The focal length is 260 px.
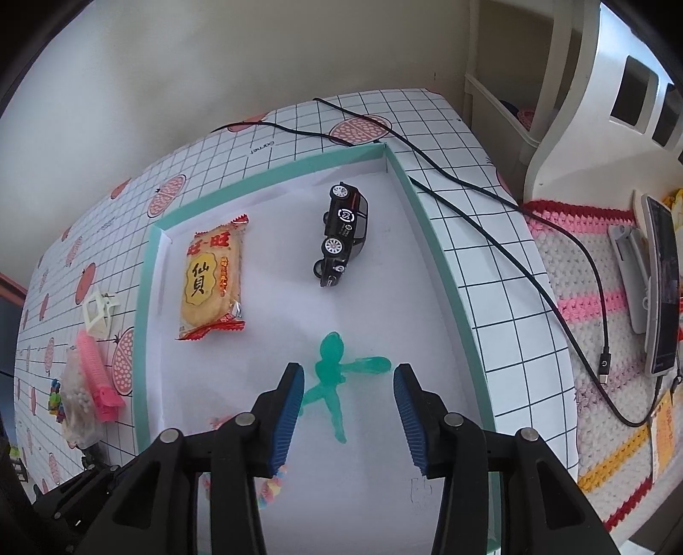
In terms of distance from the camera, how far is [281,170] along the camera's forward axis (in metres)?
0.195

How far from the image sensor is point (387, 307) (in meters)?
0.166

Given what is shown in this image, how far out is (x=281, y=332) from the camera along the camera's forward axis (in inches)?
6.70

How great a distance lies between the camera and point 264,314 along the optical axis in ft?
0.581

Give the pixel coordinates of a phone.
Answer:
(662, 290)

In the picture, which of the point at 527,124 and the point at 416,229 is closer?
the point at 416,229

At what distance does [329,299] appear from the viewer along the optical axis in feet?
0.568

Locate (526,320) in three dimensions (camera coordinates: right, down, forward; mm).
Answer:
(123, 13, 150)

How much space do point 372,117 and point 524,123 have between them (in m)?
0.221

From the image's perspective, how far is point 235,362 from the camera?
0.550ft

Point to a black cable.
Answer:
[483,191]

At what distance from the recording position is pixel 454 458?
0.061 m

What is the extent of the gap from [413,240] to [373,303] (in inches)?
2.16

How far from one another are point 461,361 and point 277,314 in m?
0.122

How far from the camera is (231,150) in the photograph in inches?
10.67

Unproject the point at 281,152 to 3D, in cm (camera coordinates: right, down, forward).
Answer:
(-7.0, -16.3, 24.8)

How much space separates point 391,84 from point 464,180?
28.1cm

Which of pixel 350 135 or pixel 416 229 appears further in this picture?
pixel 350 135

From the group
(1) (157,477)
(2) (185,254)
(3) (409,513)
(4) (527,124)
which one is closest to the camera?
(1) (157,477)
